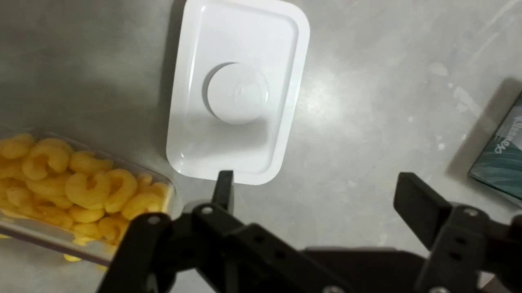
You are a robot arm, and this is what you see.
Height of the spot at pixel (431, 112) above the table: 0.0 cm.
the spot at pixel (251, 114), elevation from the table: 3.6 cm.
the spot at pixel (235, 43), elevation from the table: 3.0 cm.
